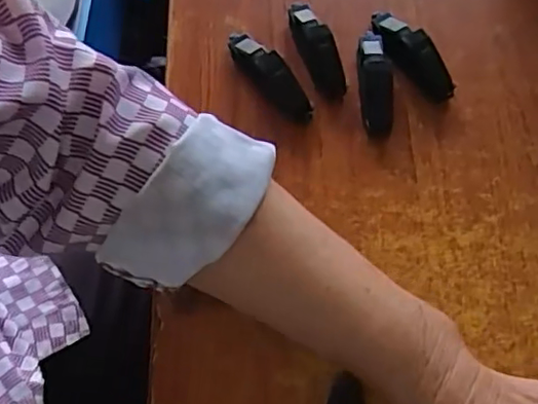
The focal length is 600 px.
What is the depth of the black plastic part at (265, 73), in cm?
38.6
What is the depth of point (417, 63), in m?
0.39
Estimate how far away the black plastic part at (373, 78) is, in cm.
39.0
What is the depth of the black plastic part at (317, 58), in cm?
39.5
